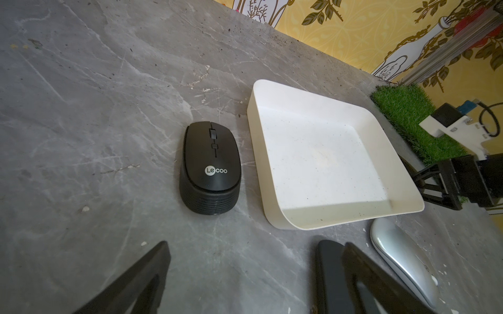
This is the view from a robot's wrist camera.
fingertip offset to the black mouse - 3.8 centimeters left, then 0.2 centimeters up, then 7.2 centimeters forward
the white storage box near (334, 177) horizontal side vs hand - right
TCP advance needed to reach the white storage box - 16.6 centimeters
